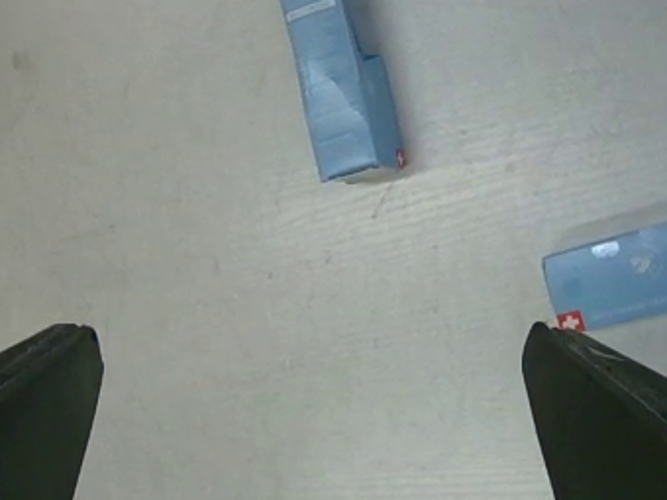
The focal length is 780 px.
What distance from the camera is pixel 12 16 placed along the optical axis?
50.9cm

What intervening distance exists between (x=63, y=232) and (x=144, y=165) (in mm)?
77

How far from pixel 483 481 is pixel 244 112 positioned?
23.8 cm

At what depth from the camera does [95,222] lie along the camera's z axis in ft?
1.600

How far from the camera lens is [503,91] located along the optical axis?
383mm

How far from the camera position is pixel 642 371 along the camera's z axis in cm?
11.4

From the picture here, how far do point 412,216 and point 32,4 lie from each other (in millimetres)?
298

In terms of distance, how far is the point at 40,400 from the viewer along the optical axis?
117 mm

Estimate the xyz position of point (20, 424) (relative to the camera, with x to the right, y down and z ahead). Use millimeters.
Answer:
(-45, 25, 110)

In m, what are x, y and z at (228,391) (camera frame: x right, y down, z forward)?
(-0.062, 0.082, 0.454)

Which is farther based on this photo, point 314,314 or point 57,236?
point 57,236

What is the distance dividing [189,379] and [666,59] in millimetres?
311

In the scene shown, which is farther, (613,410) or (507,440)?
(507,440)

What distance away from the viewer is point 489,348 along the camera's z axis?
1.285 ft

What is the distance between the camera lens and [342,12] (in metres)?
0.374

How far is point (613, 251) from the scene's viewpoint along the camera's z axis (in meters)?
0.335

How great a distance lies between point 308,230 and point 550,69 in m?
0.151

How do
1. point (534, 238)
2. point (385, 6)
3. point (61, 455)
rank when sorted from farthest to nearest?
1. point (385, 6)
2. point (534, 238)
3. point (61, 455)

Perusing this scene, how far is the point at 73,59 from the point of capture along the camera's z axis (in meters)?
0.490

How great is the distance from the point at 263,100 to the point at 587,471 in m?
0.349

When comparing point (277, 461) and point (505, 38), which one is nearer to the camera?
point (505, 38)

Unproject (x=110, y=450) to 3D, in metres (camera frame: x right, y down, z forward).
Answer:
(-0.142, 0.127, 0.491)

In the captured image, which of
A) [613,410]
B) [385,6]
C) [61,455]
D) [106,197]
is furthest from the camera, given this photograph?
[106,197]
